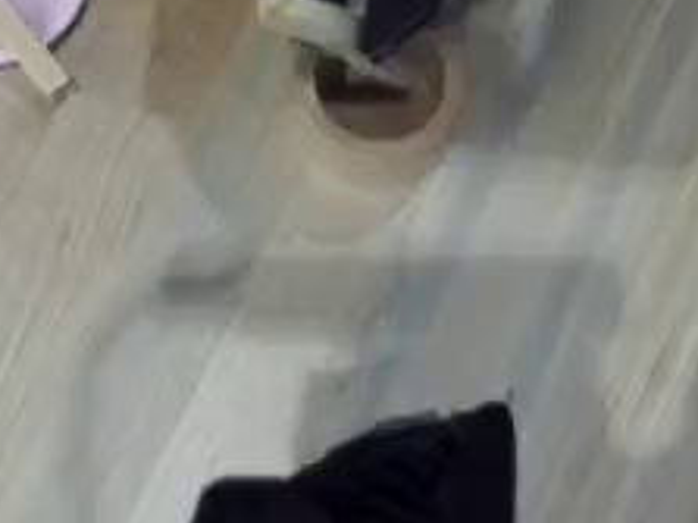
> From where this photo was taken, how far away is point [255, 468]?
Depth: 17.1 inches.
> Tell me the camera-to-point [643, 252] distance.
Point [643, 252] sits about 17.5 inches away.
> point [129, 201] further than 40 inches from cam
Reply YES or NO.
NO
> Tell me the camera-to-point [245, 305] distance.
That's 17.4 inches.
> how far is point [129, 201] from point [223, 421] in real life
About 3.5 inches.
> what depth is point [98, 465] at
Its depth is about 17.1 inches.
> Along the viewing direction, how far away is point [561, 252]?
It's about 17.5 inches away.
